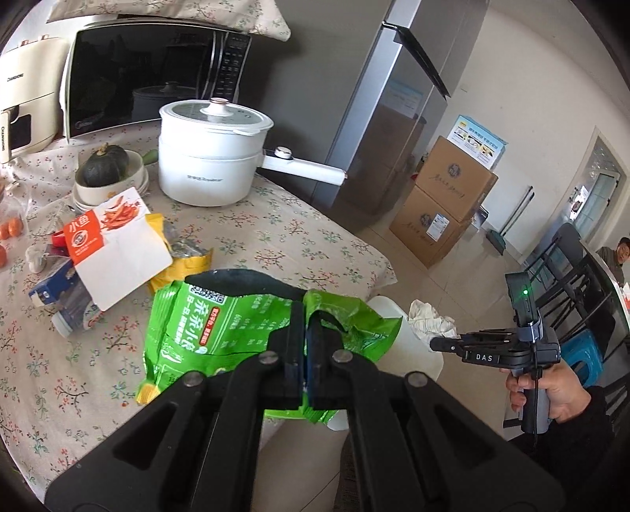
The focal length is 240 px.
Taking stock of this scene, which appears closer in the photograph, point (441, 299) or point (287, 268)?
point (287, 268)

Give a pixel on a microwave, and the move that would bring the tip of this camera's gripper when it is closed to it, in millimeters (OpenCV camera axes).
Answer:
[149, 75], offset (-342, -416, 218)

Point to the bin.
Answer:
(417,347)

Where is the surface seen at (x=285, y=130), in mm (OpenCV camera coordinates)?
(-60, -371, 700)

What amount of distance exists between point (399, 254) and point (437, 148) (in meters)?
0.573

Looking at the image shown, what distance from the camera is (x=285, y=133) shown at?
2.312 ft

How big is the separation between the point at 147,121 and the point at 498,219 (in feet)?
9.851

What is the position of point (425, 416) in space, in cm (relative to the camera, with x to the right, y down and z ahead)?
(3.4, 4.7, 4.9)

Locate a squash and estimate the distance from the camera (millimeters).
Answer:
(106, 173), 305 millimeters

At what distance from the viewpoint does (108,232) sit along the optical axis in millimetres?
224

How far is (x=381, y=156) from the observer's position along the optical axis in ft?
2.454

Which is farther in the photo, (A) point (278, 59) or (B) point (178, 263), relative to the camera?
(A) point (278, 59)

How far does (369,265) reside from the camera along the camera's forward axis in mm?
487

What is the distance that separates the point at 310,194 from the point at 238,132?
400mm

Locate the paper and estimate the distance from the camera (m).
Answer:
(428, 319), 0.287 m

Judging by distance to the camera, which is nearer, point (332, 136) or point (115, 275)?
point (115, 275)

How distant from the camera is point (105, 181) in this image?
0.306m

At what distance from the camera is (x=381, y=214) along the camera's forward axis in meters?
1.290

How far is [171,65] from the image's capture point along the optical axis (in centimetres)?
37.2

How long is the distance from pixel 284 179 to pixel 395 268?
644 mm

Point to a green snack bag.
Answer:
(220, 334)

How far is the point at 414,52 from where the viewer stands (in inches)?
17.61
